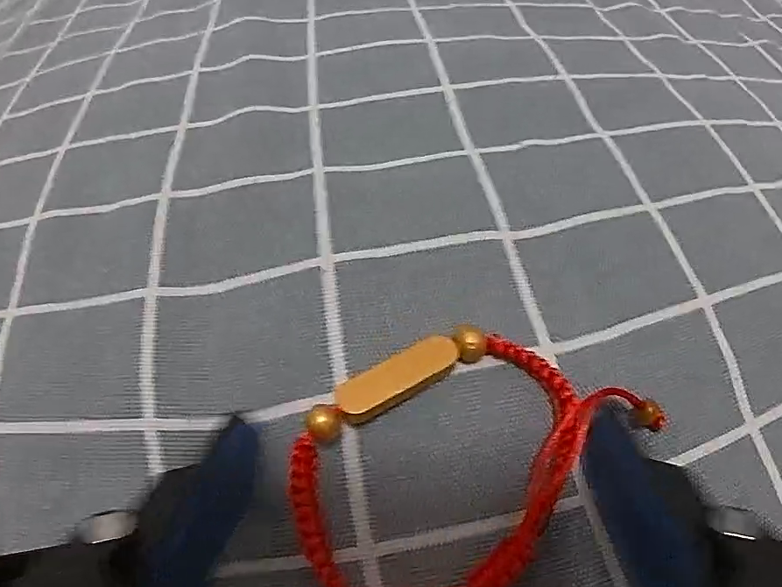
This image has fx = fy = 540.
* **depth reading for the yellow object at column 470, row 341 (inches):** 4.7
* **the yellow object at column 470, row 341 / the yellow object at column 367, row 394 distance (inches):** 1.0
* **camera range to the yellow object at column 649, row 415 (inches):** 4.4
